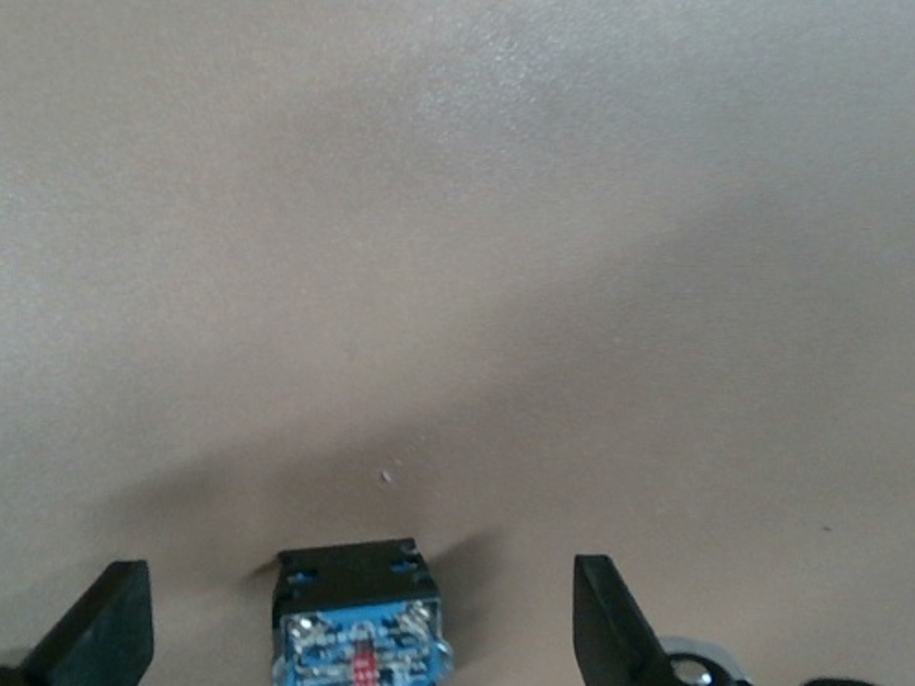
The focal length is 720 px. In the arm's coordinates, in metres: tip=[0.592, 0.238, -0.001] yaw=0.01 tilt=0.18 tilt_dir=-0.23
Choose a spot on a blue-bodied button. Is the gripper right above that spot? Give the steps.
Blue-bodied button: at (358, 644)
Going straight down, the gripper lands at: (366, 574)
Offset right in the picture: about -0.004 m
Offset up in the picture: about -0.006 m
Picture right, in the arm's axes = (cos(yaw), sin(yaw)) = (cos(0.01), sin(0.01)) = (1.000, 0.010)
Picture up, in the arm's axes = (-sin(yaw), cos(yaw)) = (-0.010, 1.000)
Move = offset right * picture right + offset up * picture up = -0.004 * (1.000, 0.010) + (-0.006) * (-0.010, 1.000) = (-0.004, -0.006) m
Goal = tip + move = (0.592, 0.238) + (-0.004, -0.006) = (0.588, 0.232) m
Distance to move = sqrt((-0.004)^2 + (-0.006)^2) = 0.007 m
Lined up (within 0.02 m)? 0.007 < 0.02, so yes
